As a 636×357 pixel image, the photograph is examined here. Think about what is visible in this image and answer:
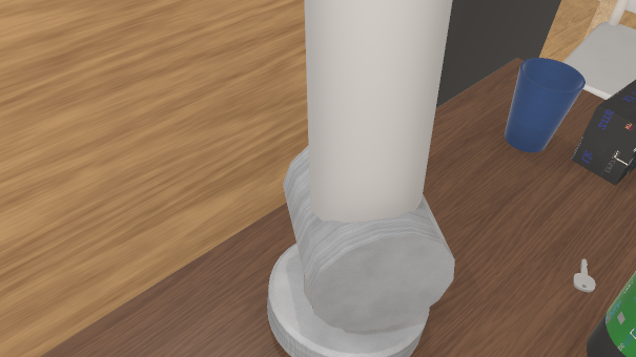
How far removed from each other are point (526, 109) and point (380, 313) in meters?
0.37

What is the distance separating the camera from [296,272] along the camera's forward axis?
19.99 inches

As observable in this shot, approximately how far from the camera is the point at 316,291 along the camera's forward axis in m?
0.40

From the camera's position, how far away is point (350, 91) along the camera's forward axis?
1.072 feet

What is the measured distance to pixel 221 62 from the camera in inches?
33.31

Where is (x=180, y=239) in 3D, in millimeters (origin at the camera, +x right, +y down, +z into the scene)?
(-228, 102, 987)

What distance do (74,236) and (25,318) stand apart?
136mm

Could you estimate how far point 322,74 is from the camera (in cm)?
33.1

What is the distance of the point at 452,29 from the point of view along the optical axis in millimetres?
1401

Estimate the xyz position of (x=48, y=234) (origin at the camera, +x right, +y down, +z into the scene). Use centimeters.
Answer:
(-34.8, 7.3, 77.3)

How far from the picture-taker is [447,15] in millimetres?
321

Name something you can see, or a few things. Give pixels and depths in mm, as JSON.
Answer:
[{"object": "cup", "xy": [540, 103], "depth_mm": 678}, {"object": "box", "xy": [629, 127], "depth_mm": 659}, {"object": "key", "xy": [583, 279], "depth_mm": 577}]

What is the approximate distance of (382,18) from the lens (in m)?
0.29
